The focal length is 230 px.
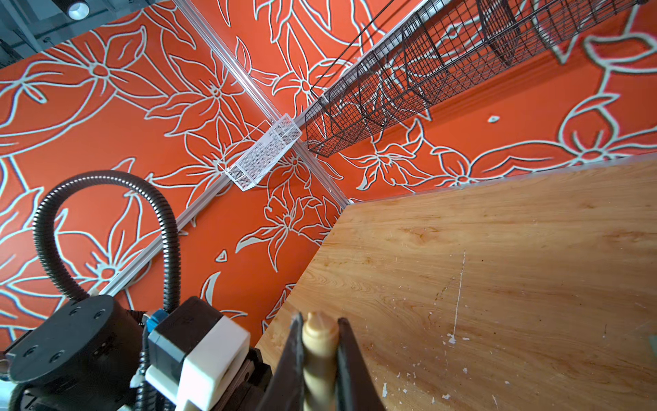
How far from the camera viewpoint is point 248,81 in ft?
2.828

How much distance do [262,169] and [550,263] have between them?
2.260ft

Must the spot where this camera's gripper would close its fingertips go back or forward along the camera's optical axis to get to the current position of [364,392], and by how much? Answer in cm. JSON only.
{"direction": "back", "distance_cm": 3.4}

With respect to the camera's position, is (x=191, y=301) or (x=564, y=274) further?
(x=564, y=274)

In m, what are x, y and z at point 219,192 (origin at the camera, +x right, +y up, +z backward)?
(-0.343, 0.021, -0.779)

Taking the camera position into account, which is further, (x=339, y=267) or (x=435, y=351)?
(x=339, y=267)

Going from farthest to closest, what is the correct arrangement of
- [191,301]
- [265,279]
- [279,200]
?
[279,200] → [265,279] → [191,301]

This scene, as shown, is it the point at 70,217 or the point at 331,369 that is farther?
the point at 70,217

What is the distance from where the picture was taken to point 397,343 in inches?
17.26

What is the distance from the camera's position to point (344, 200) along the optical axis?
103.2 centimetres

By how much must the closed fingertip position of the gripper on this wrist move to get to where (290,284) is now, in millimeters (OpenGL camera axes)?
(-118, -254, -786)

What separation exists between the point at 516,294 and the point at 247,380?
40.8cm

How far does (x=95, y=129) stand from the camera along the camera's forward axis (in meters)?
0.628

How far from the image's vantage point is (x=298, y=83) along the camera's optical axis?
73.7 cm

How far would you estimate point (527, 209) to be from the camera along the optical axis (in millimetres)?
448

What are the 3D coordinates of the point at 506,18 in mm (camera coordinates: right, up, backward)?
(295, 267, -365)

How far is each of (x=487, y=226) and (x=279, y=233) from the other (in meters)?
0.651

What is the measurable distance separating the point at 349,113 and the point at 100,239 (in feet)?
2.477

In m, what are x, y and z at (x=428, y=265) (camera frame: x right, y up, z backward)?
(0.239, -0.139, -0.513)

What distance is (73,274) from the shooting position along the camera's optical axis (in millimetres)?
573

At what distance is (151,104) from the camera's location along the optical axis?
2.317 ft

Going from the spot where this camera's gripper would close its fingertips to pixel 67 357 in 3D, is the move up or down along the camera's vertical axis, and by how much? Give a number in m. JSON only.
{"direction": "down", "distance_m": 0.042}

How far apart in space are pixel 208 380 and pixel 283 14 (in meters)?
0.734

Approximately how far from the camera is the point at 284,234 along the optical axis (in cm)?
89.2

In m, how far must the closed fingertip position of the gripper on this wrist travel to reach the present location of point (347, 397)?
0.035

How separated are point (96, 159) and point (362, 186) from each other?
0.829 m

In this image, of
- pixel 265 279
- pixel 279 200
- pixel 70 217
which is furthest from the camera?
pixel 279 200
